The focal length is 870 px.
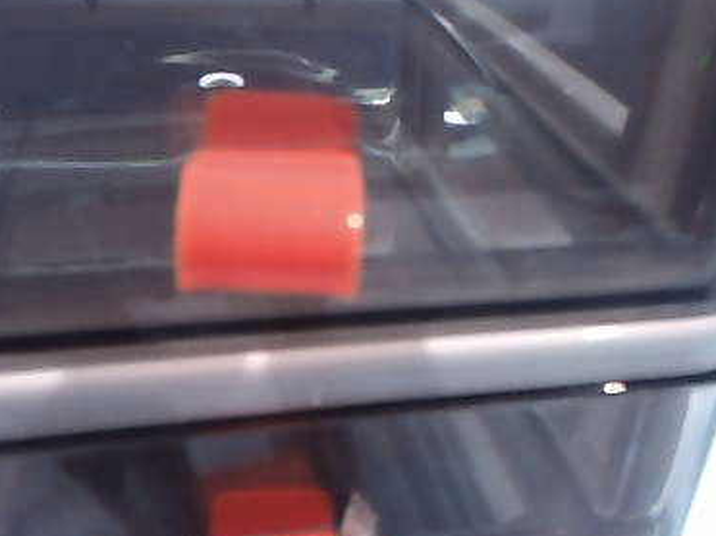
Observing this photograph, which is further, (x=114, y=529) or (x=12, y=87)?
(x=114, y=529)

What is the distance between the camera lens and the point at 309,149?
84mm

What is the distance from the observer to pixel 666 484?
12.5cm

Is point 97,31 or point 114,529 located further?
point 114,529

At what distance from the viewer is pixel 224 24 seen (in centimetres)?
8.2

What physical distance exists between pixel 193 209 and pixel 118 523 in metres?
0.05

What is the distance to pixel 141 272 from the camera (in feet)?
0.30

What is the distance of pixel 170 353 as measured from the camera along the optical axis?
0.318 ft

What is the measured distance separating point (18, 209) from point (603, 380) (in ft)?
0.23

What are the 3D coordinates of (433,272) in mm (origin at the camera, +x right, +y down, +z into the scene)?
(9, 1, 102)

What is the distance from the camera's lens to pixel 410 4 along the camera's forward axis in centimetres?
8.6

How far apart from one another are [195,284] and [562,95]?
0.04 m

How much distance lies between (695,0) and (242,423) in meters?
0.07

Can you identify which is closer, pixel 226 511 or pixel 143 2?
pixel 143 2

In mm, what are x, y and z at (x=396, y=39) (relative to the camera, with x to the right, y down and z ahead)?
(4, -23, 87)

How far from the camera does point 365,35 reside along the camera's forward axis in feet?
0.28

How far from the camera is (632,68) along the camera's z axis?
3.79 inches

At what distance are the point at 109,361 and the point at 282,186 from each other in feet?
0.10

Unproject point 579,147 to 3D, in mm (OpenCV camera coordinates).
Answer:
(25, -14, 99)

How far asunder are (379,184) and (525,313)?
0.03m

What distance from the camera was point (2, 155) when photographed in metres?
0.08
